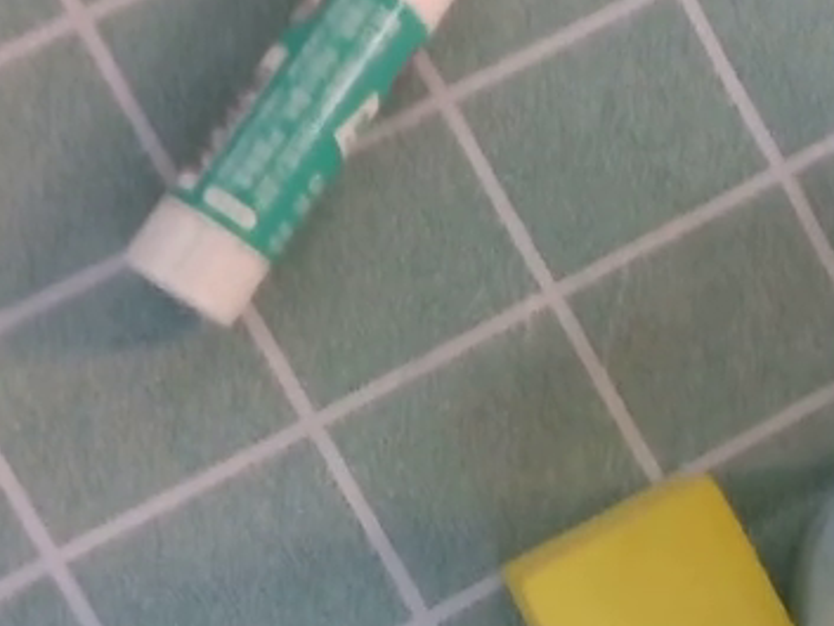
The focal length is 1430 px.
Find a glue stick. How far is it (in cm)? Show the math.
Location: (213, 237)
Opposite edges: (264, 55), (365, 126)
Size in the image = √((365 − 264)² + (126 − 55)²) = 123 px
Real size ≈ 2.0 cm
Distance from the camera = focal length × real size / size in the image = 1430 × 2.0 / 123 = 23.3 cm
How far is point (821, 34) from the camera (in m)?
0.280
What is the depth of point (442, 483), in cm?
26.1
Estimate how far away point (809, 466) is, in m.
0.271
